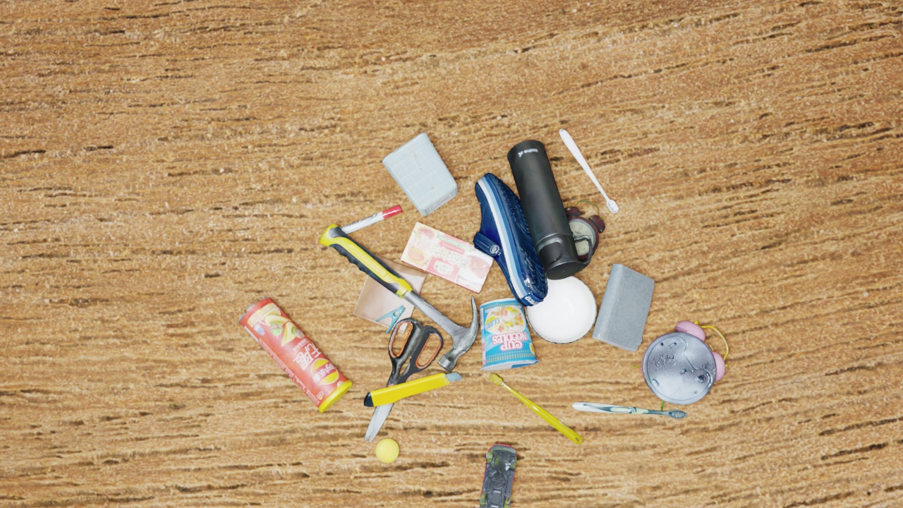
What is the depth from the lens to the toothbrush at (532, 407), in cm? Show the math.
Opposite edges: (490, 374), (581, 442)
Real span across the view: about 19.5 cm
Span in the image = sqrt((581 - 490)^2 + (442 - 374)^2) = 114 px
Focal length: about 650 px
Depth = focal length * real span / span in the image = 650 * 19.5 / 114 = 111.2 cm
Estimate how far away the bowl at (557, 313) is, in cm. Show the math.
Opposite edges: (525, 309), (596, 309)
Real span across the view: about 12.1 cm
Span in the image = 596 - 525 = 71 px
Depth = focal length * real span / span in the image = 650 * 12.1 / 71 = 110.8 cm
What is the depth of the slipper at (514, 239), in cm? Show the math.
Opposite edges: (484, 174), (530, 305)
Real span across the view: about 23.4 cm
Span in the image = sqrt((530 - 484)^2 + (305 - 174)^2) = 139 px
Depth = focal length * real span / span in the image = 650 * 23.4 / 139 = 109.4 cm
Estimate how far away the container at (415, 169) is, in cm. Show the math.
Opposite edges: (402, 145), (442, 205)
Real span across the view: about 12.6 cm
Span in the image = sqrt((442 - 402)^2 + (205 - 145)^2) = 72 px
Depth = focal length * real span / span in the image = 650 * 12.6 / 72 = 113.8 cm
